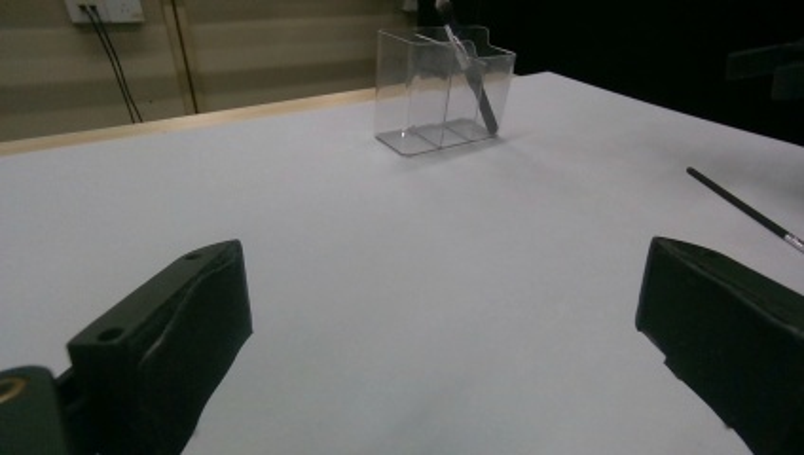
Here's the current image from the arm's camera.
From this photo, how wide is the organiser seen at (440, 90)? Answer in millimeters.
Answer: approx. 133 mm
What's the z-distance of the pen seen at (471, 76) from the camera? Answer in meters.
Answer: approx. 0.375 m
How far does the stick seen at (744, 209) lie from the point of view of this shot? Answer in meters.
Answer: approx. 0.351 m
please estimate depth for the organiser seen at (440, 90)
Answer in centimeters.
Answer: approx. 36.5 cm
